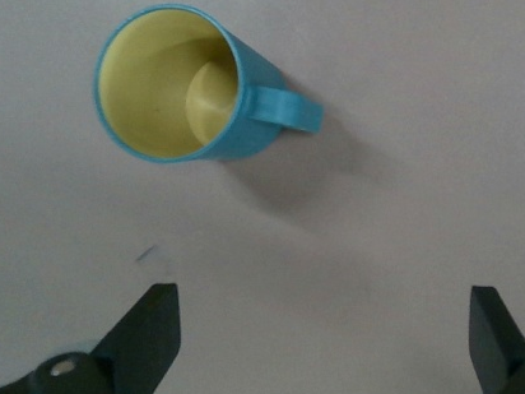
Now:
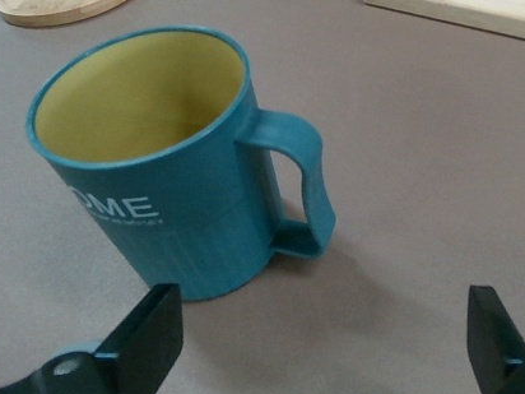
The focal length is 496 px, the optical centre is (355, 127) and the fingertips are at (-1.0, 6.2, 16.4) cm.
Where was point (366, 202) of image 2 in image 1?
[345, 70]
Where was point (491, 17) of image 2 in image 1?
out of view
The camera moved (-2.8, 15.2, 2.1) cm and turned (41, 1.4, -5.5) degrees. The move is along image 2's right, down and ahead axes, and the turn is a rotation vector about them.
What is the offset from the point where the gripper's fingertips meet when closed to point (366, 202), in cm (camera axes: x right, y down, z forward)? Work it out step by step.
In image 1: (345, 70)
Lens distortion: small
Without the rotation = (345, 70) rotated by (-41, -1.4, 5.5) degrees = (315, 465)
Disparity in y = 465 - 202 = 263 px
Pixels from centre = 465 - 127 = 338 px
Depth = (focal length * move down - pixels from centre * move ahead) / disparity = (496 * 15.2 - 338 * 2.1) / 263 = (7539.2 - 709.8) / 263 = 6829.4 / 263 = 26.0 cm
Right of the camera = (x - centre x) * depth / focal length = (366 - 355) * 26.0 / 496 = 0.6 cm
Down from the camera = (y - centre y) * depth / focal length = (202 - 127) * 26.0 / 496 = 3.9 cm
From the fingertips = (right, down, depth) - fingertips = (0.6, 3.9, 26.0) - (-1.0, 6.2, 16.4) = (1.6, -2.3, 9.6) cm
Is that point where the fingertips would close? no
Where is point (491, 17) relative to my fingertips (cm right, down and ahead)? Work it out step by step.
In image 1: out of view, so can't triangulate
Estimated depth: about 35.3 cm
Right of the camera = (x - centre x) * depth / focal length = (491 - 355) * 35.3 / 496 = 9.7 cm
Down from the camera = (y - centre y) * depth / focal length = (17 - 127) * 35.3 / 496 = -7.8 cm
From the fingertips = (right, down, depth) - fingertips = (9.7, -7.8, 35.3) - (-1.0, 6.2, 16.4) = (10.7, -14.0, 18.9) cm
Is that point where the fingertips would close? no
